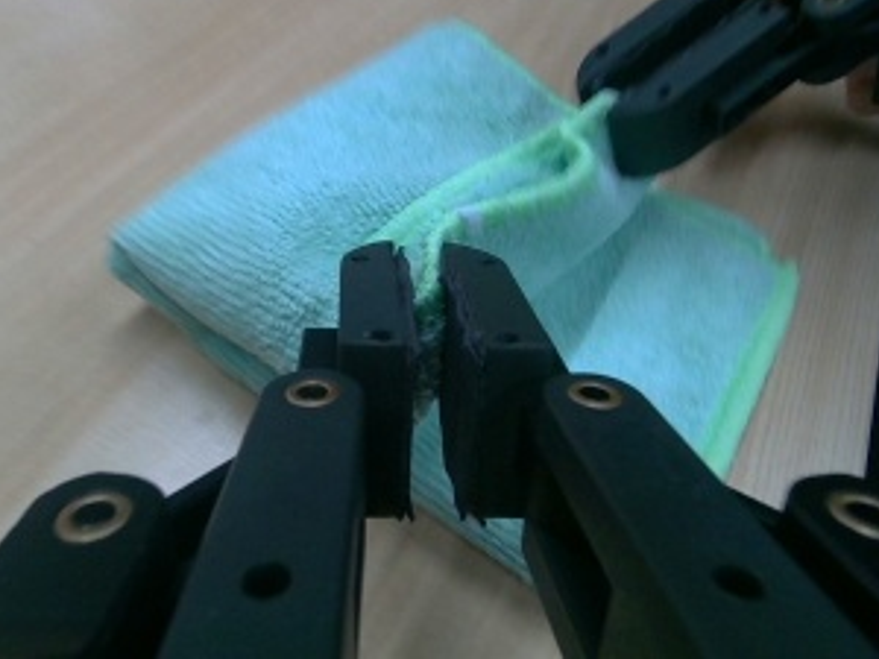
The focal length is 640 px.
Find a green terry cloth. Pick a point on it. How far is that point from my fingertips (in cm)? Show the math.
Where the fingertips would meet: at (431, 319), depth ≈ 11.2 cm
Green terry cloth: at (449, 101), depth ≈ 17.6 cm
Ahead = object depth - fingertip depth = 17.6 - 11.2 = 6.4 cm
Right of the fingertips ≈ 1.1 cm
Down from the fingertips ≈ -5.9 cm
Distance = √(ahead² + right² + down²) = √(6.4² + 1.1² + (-5.9)²) = 8.8 cm
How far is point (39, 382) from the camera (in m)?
0.14
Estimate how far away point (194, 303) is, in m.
0.13
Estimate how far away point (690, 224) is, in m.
0.19
